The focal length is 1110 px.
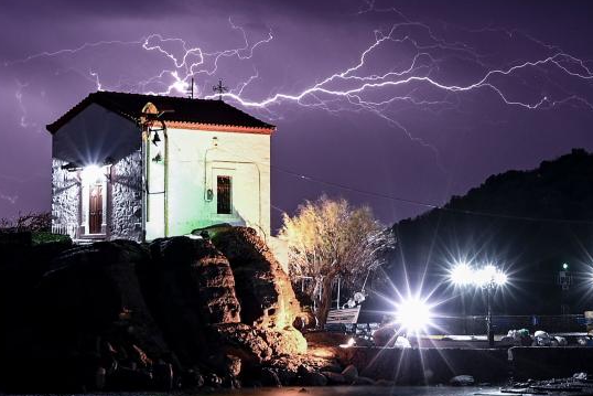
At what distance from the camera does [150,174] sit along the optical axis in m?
51.6

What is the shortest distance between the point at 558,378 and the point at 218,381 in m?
14.7

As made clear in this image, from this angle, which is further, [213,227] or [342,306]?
[342,306]

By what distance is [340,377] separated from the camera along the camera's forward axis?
51263 mm

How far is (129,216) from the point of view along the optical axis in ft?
172

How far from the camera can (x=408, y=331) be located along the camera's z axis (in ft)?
186

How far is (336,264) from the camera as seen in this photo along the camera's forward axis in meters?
62.8

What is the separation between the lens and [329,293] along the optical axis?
62596 millimetres

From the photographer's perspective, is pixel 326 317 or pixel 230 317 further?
pixel 326 317

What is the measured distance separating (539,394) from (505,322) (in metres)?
17.4

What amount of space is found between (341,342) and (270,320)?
5.67 m

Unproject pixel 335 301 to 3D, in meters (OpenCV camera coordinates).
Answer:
(2.53, 6.76, 72.48)

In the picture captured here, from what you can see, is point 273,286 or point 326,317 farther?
point 326,317

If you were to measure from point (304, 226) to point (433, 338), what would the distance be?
10.6 meters

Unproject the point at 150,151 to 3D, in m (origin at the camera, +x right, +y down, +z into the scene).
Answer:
(-6.86, -2.17, 51.64)

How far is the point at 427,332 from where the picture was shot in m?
58.4

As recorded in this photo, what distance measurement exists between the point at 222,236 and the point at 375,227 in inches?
590

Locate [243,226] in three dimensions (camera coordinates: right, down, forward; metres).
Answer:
(-2.58, 1.38, 53.20)

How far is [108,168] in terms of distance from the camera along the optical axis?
53.6 metres

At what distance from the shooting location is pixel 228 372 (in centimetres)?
4834

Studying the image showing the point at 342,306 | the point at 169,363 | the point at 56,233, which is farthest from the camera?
the point at 342,306

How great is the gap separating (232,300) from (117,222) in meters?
7.90

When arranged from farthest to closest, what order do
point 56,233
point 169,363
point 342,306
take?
point 342,306
point 56,233
point 169,363
